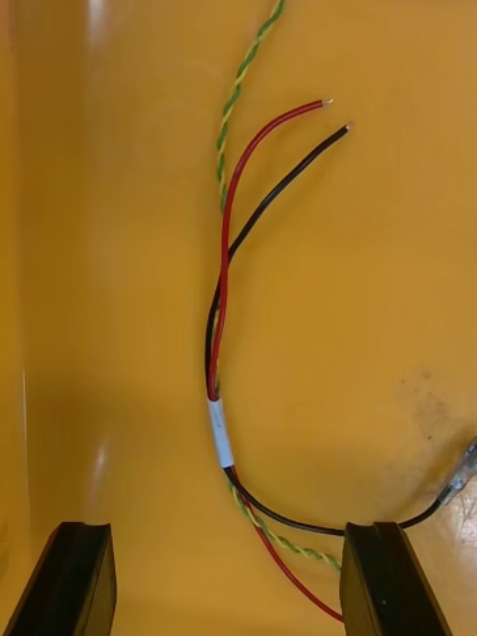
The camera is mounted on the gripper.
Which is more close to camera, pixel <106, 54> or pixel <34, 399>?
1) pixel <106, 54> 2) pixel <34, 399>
1)
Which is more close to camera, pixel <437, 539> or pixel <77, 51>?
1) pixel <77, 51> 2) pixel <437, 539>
1)
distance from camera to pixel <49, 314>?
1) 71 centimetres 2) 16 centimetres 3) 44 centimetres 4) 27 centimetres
2)
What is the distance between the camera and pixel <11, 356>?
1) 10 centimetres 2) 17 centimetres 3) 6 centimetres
2)
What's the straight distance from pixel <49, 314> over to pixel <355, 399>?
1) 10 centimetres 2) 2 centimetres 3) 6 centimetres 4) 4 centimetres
1)
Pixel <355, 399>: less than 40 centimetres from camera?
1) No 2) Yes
2)
